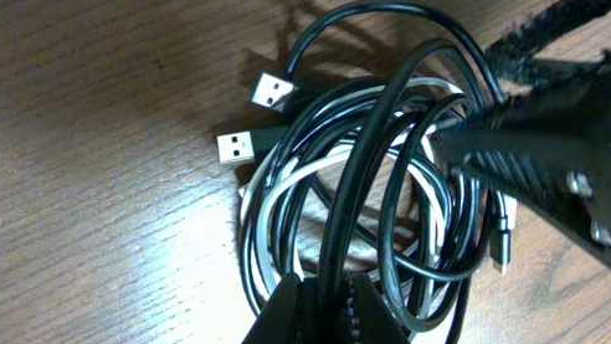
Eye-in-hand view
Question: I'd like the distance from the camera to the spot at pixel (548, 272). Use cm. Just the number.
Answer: 22.1

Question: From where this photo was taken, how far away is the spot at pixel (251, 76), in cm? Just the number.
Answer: 15.8

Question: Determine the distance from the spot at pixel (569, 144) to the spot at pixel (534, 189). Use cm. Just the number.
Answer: 3.3

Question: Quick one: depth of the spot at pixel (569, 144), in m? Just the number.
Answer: 0.083

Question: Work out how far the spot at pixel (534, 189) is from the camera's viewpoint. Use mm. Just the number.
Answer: 113

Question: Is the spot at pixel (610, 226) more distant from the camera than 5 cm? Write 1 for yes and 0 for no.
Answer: 1

